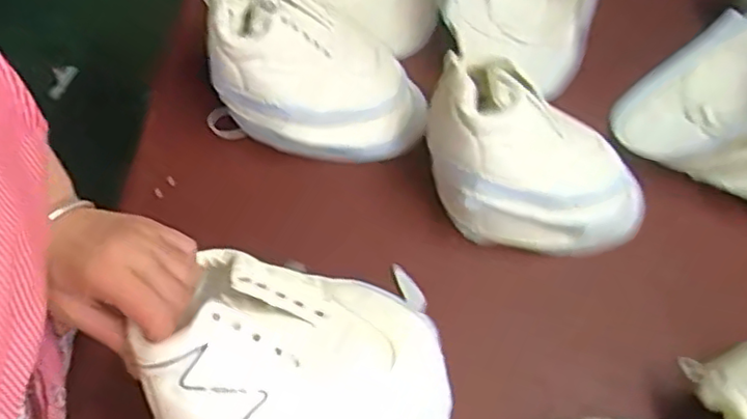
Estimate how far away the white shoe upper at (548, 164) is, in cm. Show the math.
Endpoints: (434, 185), (640, 185)
Actual span ≈ 20.2 cm
Span in pixels = 640 − 434 = 206 px
Focal length ≈ 670 px
Depth = focal length × actual span / span in pixels = 670 × 20.2 / 206 = 65.7 cm
